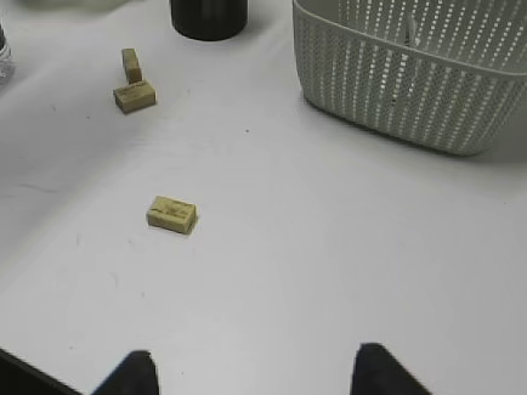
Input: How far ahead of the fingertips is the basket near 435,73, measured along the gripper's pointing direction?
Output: 14.0 in.
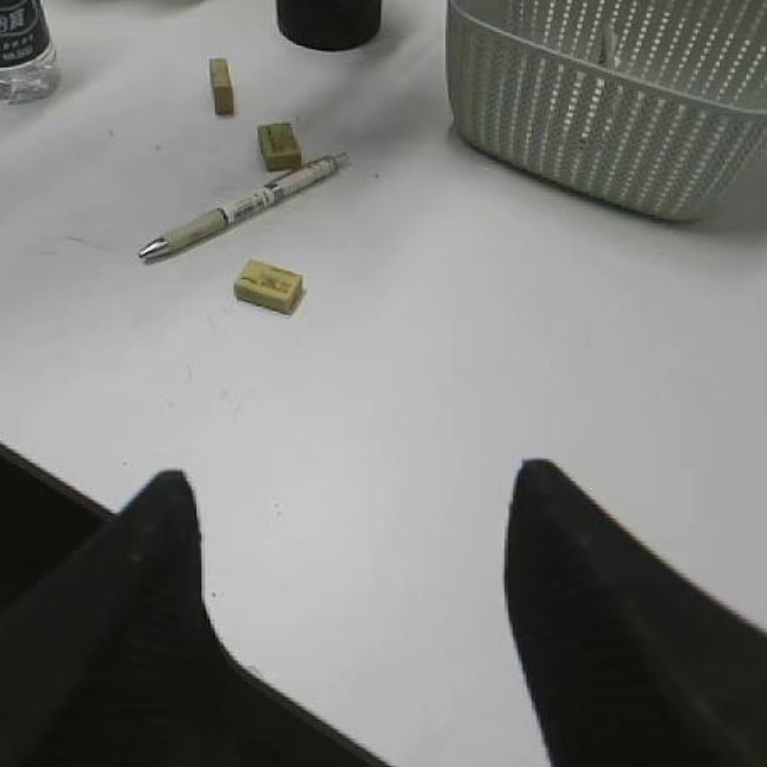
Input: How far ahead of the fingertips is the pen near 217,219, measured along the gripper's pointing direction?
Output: 14.5 in.
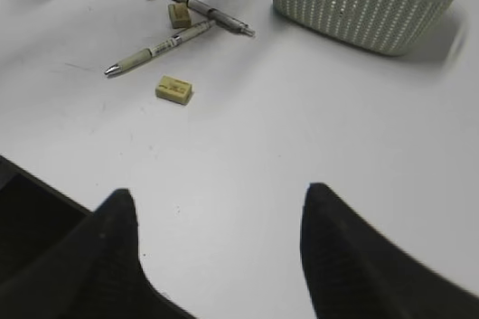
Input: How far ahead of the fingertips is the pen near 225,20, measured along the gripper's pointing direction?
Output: 16.6 in.
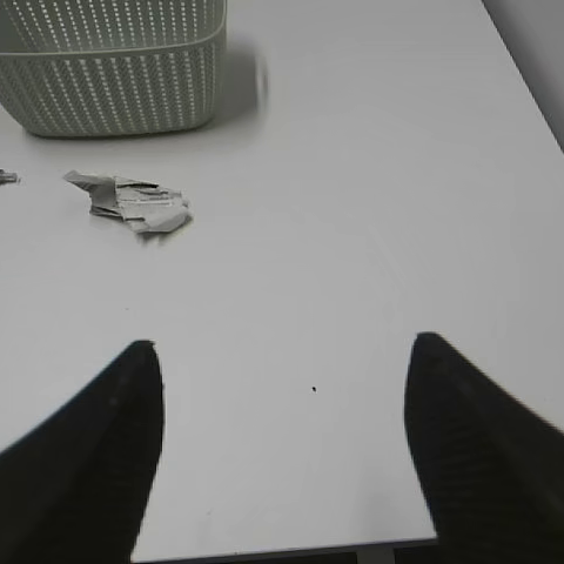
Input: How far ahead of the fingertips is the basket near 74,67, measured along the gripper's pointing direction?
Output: 14.3 in.
